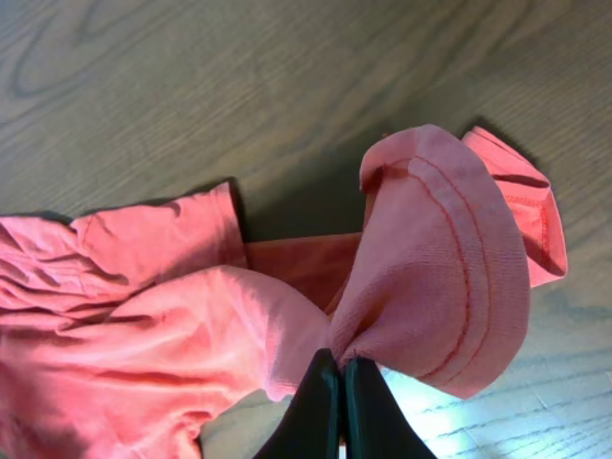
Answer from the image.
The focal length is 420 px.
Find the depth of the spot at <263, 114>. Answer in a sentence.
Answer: By my estimate, the spot at <263, 114> is 0.376m from the camera.
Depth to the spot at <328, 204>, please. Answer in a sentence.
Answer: The spot at <328, 204> has a depth from the camera of 0.355m.
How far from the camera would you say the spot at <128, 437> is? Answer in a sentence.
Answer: The z-distance from the camera to the spot at <128, 437> is 0.424m.
